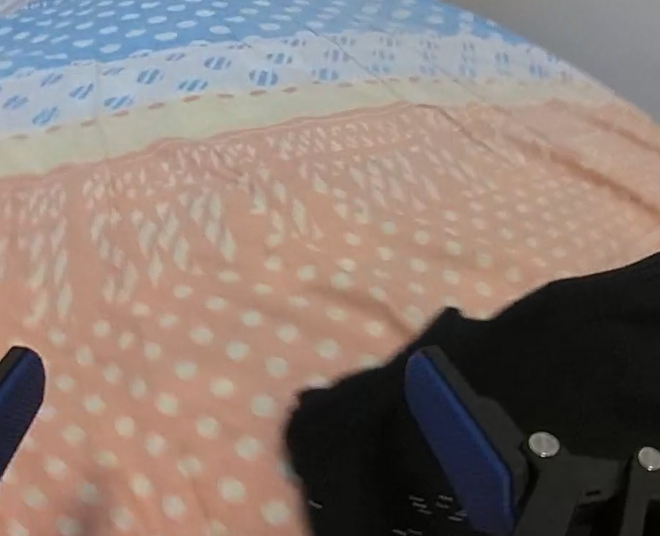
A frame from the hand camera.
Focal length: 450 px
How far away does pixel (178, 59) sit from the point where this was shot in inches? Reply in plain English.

The estimated depth of pixel (178, 59) from the camera is 16.9 in.

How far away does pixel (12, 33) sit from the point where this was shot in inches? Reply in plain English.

The estimated depth of pixel (12, 33) from the camera is 19.1 in.

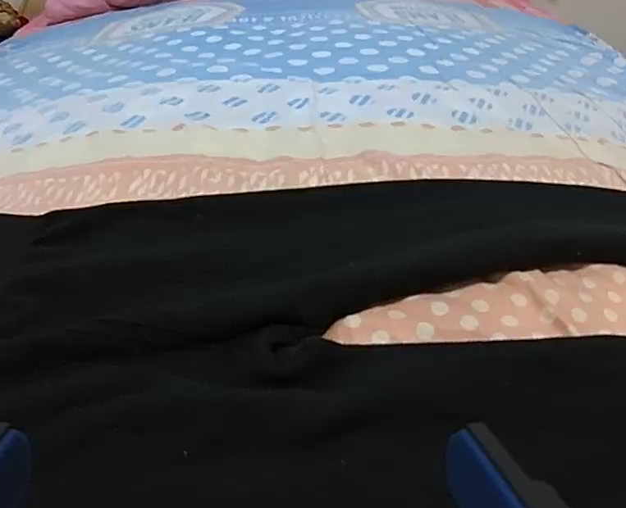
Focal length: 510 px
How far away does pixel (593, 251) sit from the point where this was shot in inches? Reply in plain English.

The estimated depth of pixel (593, 251) from the camera is 11.6 in.

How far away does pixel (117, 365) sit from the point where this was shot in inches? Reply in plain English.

The estimated depth of pixel (117, 365) from the camera is 9.4 in.

